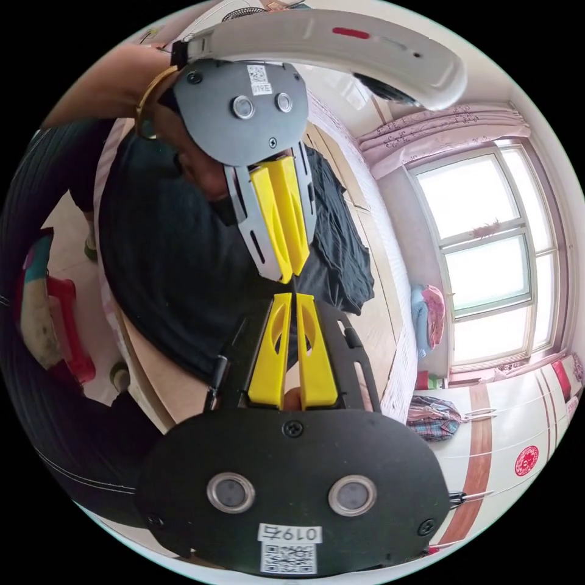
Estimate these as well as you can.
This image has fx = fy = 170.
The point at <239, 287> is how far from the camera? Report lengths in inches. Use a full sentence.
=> The estimated depth of the point at <239, 287> from the camera is 10.0 inches.
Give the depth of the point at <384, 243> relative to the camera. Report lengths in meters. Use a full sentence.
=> In this image, the depth of the point at <384, 243> is roughly 1.283 meters.
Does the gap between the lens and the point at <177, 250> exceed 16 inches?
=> No
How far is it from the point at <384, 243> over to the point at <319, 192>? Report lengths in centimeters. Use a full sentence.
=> The point at <384, 243> and the point at <319, 192> sit about 105.7 centimeters from each other.
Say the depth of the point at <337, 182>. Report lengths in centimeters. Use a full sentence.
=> From the viewpoint of this photo, the point at <337, 182> is 67.5 centimeters away.
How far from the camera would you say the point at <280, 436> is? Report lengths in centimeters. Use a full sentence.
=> From the lens, the point at <280, 436> is about 4.3 centimeters away.
